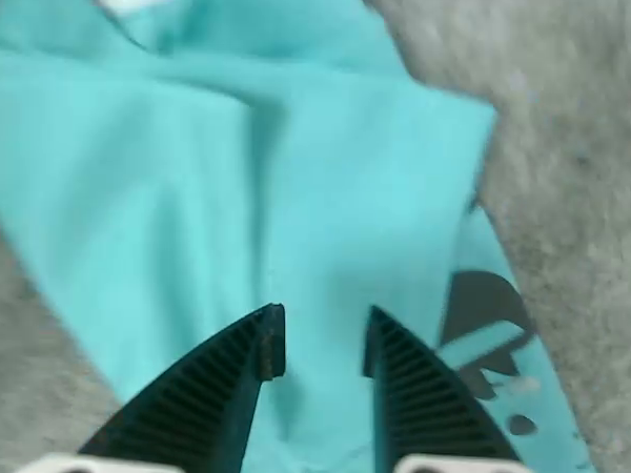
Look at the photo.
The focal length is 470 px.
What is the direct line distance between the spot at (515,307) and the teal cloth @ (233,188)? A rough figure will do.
approximately 10 cm

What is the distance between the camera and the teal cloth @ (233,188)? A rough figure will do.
approximately 15 cm

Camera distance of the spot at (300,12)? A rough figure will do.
approximately 13 cm

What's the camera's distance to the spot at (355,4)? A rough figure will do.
approximately 13 cm

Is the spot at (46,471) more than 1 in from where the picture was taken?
yes

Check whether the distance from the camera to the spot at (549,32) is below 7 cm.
no

